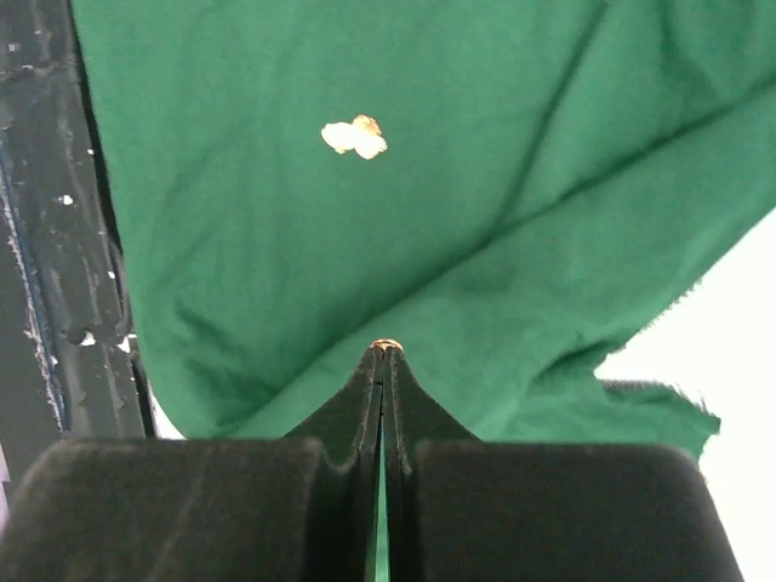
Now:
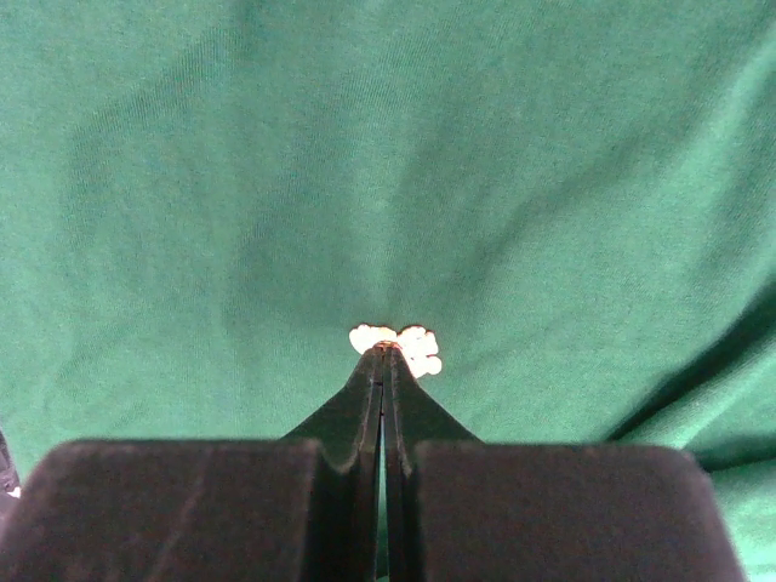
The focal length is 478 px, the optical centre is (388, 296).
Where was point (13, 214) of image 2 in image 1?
[149, 87]
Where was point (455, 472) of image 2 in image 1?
on the gripper
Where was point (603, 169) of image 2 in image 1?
out of view
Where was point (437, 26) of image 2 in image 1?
out of view
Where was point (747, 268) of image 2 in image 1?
[554, 22]
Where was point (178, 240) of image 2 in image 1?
[236, 83]
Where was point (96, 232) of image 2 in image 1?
[191, 88]
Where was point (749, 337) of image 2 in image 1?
[575, 67]
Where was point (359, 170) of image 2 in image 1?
[328, 17]
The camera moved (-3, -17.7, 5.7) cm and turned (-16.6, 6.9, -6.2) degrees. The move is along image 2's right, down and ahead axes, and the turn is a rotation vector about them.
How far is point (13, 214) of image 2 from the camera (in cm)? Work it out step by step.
Same point in image 1: (149, 87)
Lens distortion: small
Corrected for the turn = (149, 87) rotated by (16.6, -6.9, 6.2) degrees = (48, -175)
Shift in y = -175 - 214 = -389 px
Pixels from centre = -175 - 296 = -471 px
Depth = (focal length × move down - pixels from centre × move ahead) / shift = (478 × (-17.7) - (-471) × 5.7) / (-389) = (-8460.6 - (-2684.7)) / (-389) = -5775.9 / (-389) = 14.8 cm
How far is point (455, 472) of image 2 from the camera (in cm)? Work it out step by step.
Same point in image 1: it moves with the camera, so can't triangulate
Depth by eye ≈ 3.3 cm
